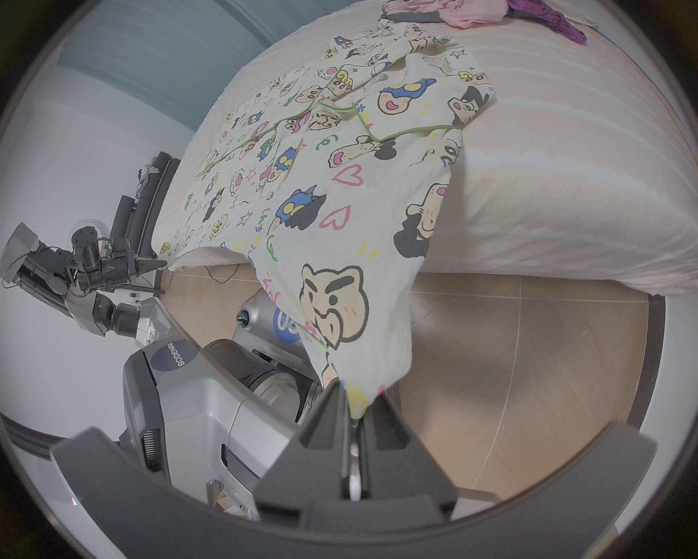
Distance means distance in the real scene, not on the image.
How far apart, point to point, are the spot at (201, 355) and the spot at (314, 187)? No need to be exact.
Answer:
Roughly 25 centimeters
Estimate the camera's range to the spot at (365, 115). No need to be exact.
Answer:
Roughly 14 centimeters
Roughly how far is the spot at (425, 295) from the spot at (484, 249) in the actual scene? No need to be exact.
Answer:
Roughly 36 centimeters
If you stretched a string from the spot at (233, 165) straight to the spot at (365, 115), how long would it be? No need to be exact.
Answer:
Roughly 24 centimeters
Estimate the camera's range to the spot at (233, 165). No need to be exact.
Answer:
Roughly 25 centimeters
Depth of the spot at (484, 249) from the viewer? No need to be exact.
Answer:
Roughly 18 centimeters
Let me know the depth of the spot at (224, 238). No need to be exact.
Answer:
Roughly 19 centimeters
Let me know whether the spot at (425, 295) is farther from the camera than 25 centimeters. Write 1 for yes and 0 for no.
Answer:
1
